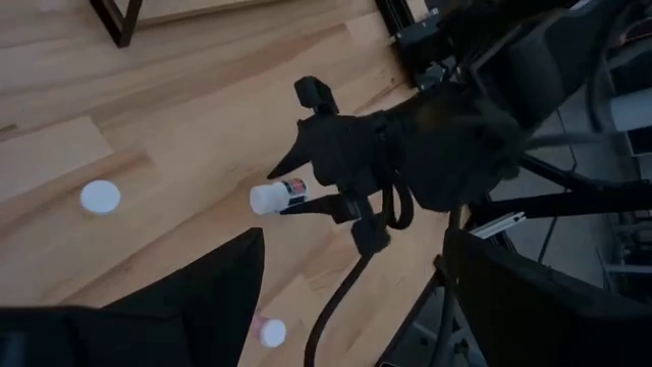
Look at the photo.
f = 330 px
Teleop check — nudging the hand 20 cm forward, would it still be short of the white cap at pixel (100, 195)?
no
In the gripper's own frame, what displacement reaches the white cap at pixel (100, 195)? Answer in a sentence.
In the gripper frame, the offset from the fingertips to the white cap at pixel (100, 195) is 18.8 cm to the left, 3.8 cm down and 14.0 cm forward.
